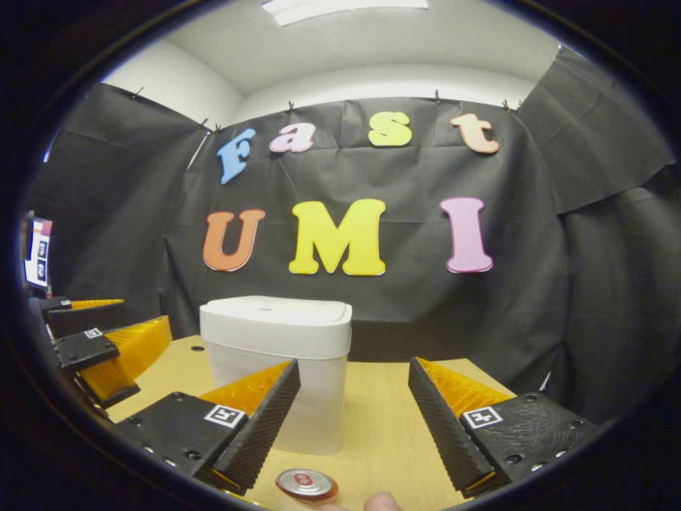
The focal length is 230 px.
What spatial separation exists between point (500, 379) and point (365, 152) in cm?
86.1

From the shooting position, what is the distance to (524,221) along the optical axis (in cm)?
41.7

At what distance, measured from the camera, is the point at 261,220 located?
0.674 meters

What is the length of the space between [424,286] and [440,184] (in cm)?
30.2

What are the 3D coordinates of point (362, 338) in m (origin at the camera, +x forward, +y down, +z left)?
(0.558, 0.247, -0.055)

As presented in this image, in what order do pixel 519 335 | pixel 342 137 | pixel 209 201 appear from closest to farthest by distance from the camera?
pixel 519 335
pixel 342 137
pixel 209 201

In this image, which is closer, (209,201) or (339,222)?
(339,222)

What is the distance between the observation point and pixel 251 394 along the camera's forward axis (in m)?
0.080

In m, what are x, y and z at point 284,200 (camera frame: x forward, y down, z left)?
(0.652, -0.188, 0.170)

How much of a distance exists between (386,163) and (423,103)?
26.9cm

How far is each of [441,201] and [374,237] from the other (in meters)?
0.205

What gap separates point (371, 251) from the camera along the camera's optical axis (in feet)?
1.881

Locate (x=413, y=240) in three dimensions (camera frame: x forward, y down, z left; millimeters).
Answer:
(549, -43, -183)

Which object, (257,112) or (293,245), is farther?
(257,112)

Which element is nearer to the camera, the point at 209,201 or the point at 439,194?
the point at 439,194

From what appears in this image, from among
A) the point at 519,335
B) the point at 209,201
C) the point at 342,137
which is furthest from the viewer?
the point at 209,201

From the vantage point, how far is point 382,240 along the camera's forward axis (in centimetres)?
56.8

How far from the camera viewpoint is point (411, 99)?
509 mm

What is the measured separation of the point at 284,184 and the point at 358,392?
2.169 feet

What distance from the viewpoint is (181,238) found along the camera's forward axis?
0.744m

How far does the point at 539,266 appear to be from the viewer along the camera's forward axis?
0.406 metres

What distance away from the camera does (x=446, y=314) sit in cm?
51.9

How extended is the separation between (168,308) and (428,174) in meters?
1.052
